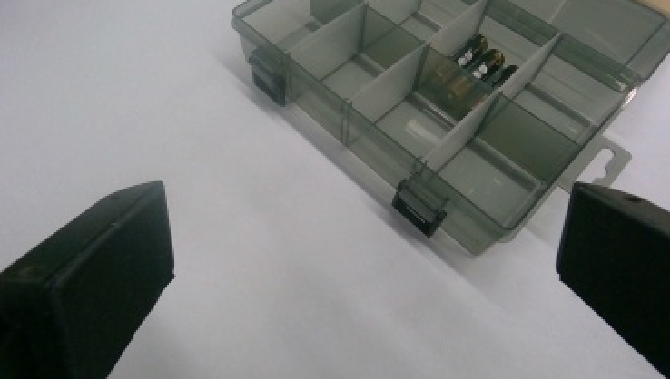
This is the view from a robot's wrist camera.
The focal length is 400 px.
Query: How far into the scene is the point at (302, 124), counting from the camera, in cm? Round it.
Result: about 24cm
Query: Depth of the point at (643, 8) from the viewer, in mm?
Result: about 292mm
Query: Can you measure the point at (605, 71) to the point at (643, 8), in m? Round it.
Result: about 0.12m
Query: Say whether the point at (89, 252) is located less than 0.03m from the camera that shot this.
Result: no
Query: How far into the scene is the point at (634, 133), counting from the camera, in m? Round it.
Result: about 0.24m
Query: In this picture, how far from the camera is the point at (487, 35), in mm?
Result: about 263mm
